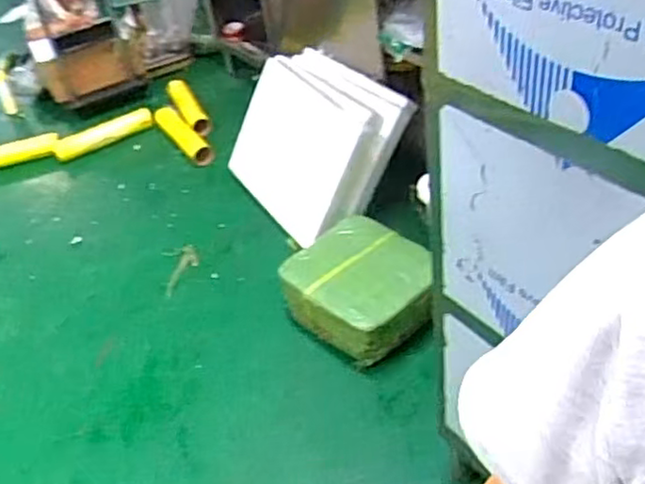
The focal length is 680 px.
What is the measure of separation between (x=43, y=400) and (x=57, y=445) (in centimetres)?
20.0

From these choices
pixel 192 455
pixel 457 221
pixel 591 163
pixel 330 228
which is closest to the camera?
pixel 591 163

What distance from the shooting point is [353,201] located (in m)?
2.136

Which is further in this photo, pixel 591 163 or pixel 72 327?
pixel 72 327

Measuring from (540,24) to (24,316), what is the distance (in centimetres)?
198.7

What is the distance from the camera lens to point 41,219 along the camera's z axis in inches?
107.65

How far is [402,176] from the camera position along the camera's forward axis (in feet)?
7.215

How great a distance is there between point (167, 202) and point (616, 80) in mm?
2121

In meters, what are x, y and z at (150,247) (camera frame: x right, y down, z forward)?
(-0.611, 0.018, 2.405)

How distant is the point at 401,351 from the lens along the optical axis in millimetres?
1867

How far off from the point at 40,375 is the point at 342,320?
92.5 centimetres

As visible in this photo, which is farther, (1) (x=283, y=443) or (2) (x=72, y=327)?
(2) (x=72, y=327)

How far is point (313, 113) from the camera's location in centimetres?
236.3

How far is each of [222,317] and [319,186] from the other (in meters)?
0.607

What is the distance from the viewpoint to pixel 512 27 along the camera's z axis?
0.776 metres

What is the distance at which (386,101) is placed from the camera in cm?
224.8

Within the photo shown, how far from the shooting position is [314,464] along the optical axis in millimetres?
1707

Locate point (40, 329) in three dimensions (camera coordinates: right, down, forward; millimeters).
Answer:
(-907, 280, 2177)

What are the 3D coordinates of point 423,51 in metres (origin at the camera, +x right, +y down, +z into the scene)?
(0.316, -0.598, 2.129)

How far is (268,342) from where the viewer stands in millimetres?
1976

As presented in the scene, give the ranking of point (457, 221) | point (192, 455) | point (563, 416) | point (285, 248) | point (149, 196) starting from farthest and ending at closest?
point (149, 196) > point (285, 248) > point (192, 455) > point (457, 221) > point (563, 416)

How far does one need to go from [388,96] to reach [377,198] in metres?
0.365

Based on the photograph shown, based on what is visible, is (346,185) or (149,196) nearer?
(346,185)
